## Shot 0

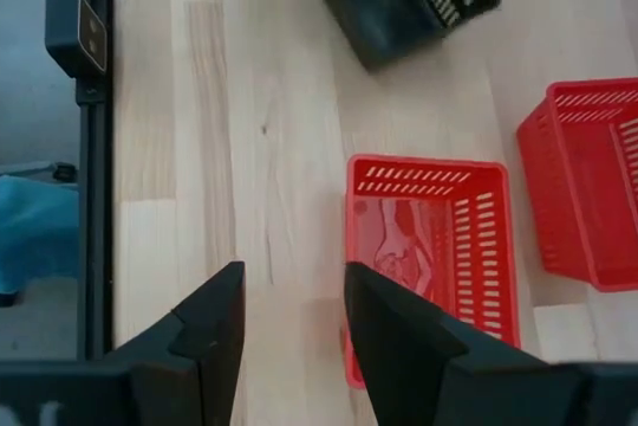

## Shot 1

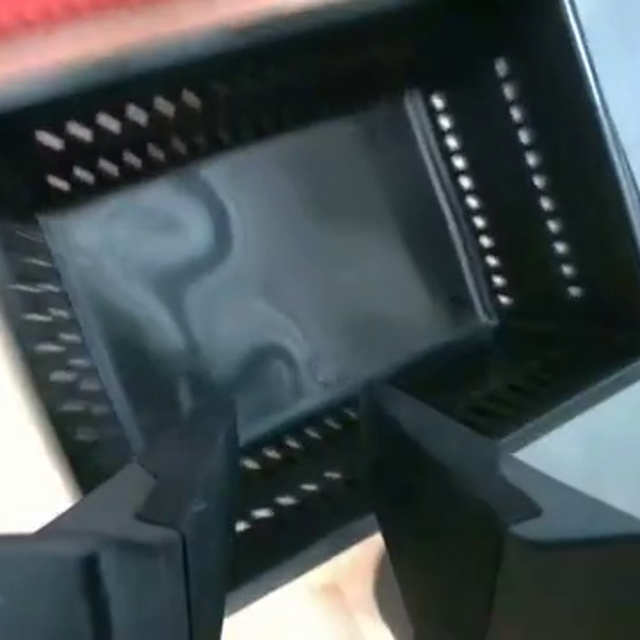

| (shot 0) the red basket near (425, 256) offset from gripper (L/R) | 0.122 m to the right |
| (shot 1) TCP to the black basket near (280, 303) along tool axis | 0.207 m |
